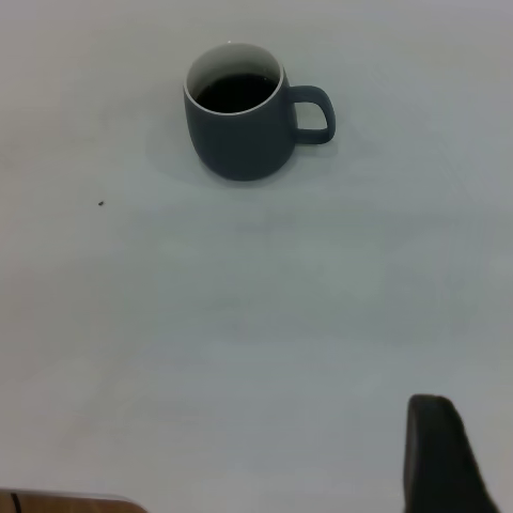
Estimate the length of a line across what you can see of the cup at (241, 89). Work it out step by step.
Real span ≈ 11.4 cm
Opposite edges: (217, 47), (285, 163)
Span in the image = √((285 - 217)² + (163 - 47)²) = 134 px
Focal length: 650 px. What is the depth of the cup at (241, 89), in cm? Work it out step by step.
Depth = focal length · real span / span in the image = 650 · 11.4 / 134 = 55.3 cm
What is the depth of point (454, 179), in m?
0.567
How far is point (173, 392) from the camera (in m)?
0.484
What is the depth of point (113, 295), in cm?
52.6
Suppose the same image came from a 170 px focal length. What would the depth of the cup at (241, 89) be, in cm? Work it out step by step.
Depth = focal length · real span / span in the image = 170 · 11.4 / 134 = 14.5 cm
